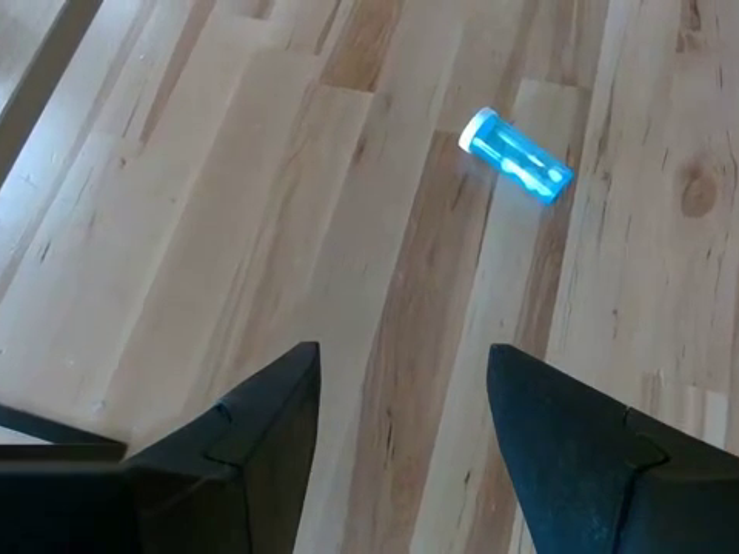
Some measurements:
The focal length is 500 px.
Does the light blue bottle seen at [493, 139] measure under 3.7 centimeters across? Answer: Yes.
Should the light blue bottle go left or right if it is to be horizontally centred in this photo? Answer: left
